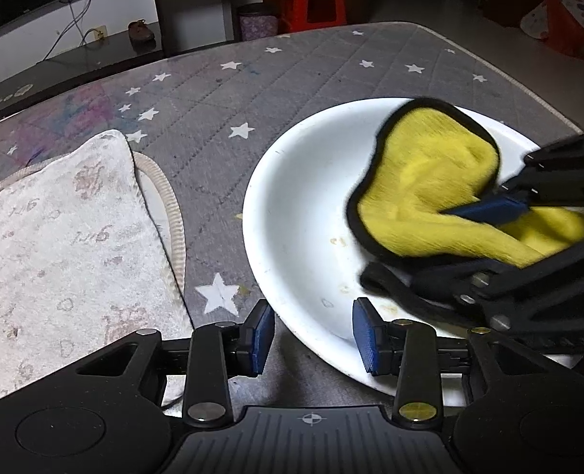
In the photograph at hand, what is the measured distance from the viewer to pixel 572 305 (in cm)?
10.1

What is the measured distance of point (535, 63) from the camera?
206.7 cm

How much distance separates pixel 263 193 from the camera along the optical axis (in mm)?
200

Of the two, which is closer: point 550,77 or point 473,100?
point 473,100

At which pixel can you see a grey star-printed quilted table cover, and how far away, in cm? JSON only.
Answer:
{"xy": [313, 69], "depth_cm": 38.9}

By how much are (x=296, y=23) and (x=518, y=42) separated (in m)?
2.122

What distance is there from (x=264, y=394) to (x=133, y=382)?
11.1 centimetres

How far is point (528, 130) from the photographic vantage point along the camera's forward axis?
0.305 meters

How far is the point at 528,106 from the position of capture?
0.340 m

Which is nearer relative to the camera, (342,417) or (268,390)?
(342,417)

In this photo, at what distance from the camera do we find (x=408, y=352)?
83 mm

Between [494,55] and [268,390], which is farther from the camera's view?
[494,55]

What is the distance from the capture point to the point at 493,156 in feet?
0.687

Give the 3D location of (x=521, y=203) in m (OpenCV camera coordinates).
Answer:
(0.119, -0.016, 0.159)

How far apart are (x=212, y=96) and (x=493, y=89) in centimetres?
33.2

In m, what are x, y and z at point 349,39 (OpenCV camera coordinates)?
(0.079, -0.285, 0.458)

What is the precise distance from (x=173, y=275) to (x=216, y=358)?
0.144 m

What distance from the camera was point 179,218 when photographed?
24.7 centimetres
